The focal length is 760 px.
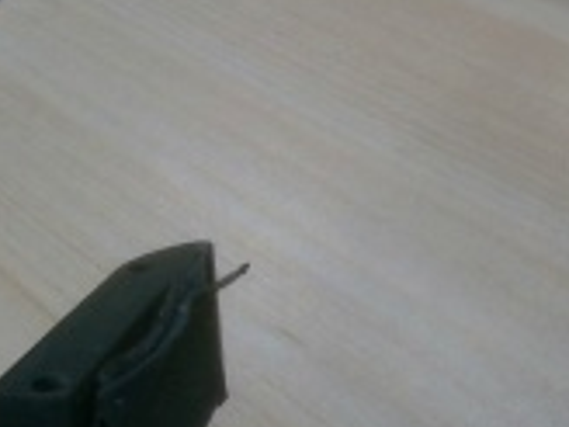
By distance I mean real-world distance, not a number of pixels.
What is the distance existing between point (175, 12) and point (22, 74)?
0.04 metres

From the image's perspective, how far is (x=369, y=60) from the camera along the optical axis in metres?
0.18

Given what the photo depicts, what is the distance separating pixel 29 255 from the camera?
0.17 metres

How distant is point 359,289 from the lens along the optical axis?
5.80 inches

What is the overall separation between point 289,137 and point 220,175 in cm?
1.7

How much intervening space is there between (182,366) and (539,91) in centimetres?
11.5

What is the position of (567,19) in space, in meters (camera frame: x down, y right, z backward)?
(-0.047, 0.069, -0.175)

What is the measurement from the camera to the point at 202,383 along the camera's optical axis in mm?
89

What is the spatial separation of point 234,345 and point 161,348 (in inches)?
2.75

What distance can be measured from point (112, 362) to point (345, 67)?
122 millimetres

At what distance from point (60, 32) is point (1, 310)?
0.08m

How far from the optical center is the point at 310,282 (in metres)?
0.15

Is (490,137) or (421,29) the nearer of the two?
(490,137)

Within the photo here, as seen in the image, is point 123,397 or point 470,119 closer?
point 123,397

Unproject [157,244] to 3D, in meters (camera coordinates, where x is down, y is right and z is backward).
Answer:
(0.007, -0.025, -0.164)

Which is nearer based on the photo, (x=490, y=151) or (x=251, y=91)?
(x=490, y=151)

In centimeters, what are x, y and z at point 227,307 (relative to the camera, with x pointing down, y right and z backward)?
(1.8, -1.0, -15.2)

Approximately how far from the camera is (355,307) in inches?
5.72

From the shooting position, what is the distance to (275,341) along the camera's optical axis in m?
0.14

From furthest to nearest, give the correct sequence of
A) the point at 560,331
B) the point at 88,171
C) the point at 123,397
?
the point at 88,171 → the point at 560,331 → the point at 123,397

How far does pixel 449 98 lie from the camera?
0.17 meters

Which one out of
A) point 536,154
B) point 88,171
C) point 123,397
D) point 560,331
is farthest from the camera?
point 88,171

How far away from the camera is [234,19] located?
0.648 feet
